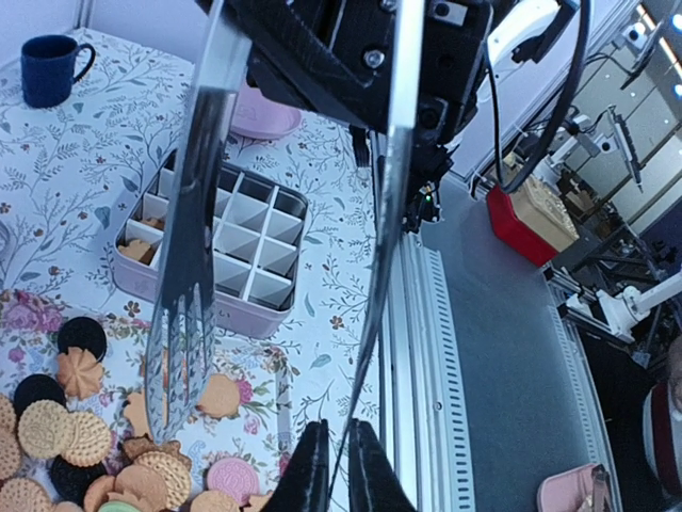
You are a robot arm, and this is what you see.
Tell me where the flower-shaped orange cookie is, measured from the fingertips: x, y, z in inches, camera axes x right, y down, z forward.
(-8.1, 1.9, 5.3)
